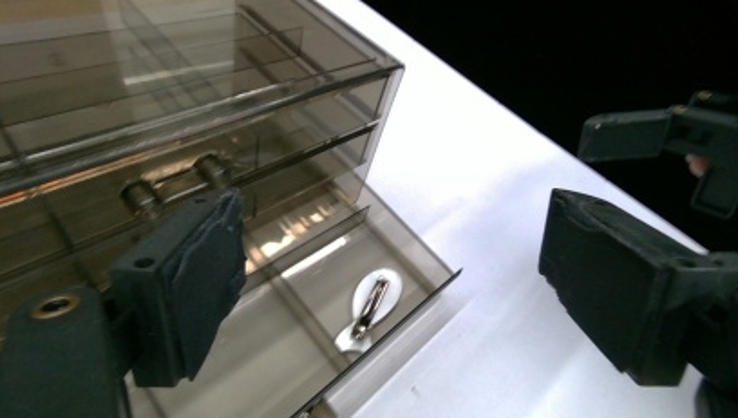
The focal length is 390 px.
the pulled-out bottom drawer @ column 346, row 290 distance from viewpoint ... 22.3 centimeters.
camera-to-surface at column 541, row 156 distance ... 35.8 centimeters.
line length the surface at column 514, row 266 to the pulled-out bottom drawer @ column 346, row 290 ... 12.0 centimeters.
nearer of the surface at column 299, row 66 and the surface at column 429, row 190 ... The surface at column 299, row 66.
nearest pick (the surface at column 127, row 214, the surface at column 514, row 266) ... The surface at column 127, row 214.
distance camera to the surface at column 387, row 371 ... 20.0 centimeters.
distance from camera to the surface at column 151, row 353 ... 7.4 centimeters.
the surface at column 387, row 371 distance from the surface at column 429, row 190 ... 13.8 centimeters.
